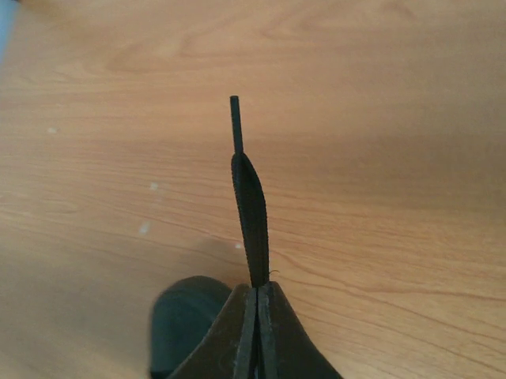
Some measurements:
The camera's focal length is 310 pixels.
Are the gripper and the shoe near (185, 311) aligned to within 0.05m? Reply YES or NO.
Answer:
NO
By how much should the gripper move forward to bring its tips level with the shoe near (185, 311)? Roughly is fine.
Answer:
around 6cm
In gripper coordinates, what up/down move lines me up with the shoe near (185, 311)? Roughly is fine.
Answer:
7cm down
